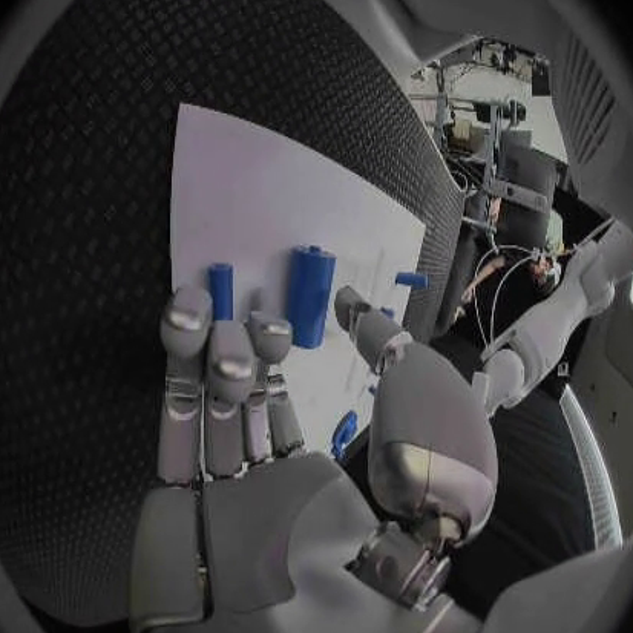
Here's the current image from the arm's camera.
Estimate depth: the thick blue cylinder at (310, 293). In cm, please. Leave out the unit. 14.5
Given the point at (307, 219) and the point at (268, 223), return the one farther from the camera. point at (307, 219)
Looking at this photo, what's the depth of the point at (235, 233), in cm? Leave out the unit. 12.1
